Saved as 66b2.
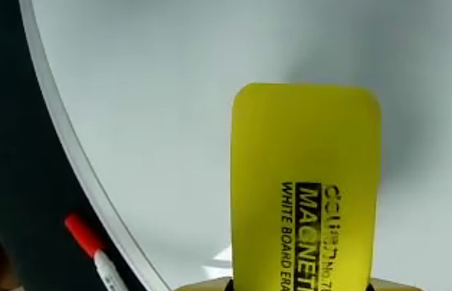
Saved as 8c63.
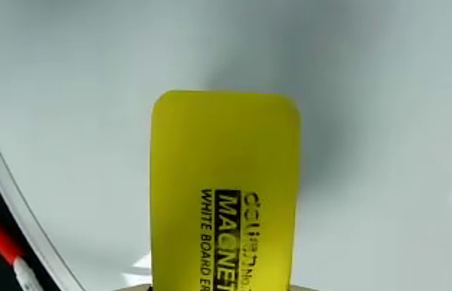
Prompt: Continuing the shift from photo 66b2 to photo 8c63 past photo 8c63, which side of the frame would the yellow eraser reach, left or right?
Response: Left.

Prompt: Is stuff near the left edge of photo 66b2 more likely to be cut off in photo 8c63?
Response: Yes.

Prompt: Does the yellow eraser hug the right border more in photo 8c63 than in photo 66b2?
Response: No.

